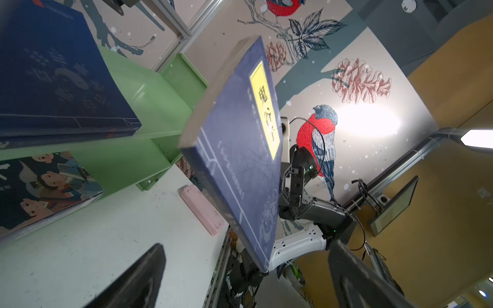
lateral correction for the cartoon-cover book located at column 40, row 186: left
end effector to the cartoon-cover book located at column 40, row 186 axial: 11.1 cm
